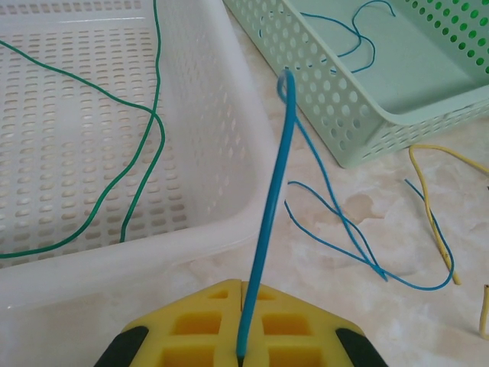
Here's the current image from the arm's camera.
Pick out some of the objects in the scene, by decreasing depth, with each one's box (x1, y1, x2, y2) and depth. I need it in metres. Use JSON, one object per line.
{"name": "light green plastic basket", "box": [224, 0, 489, 167], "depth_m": 0.359}
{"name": "white plastic basket", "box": [0, 0, 276, 310], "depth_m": 0.254}

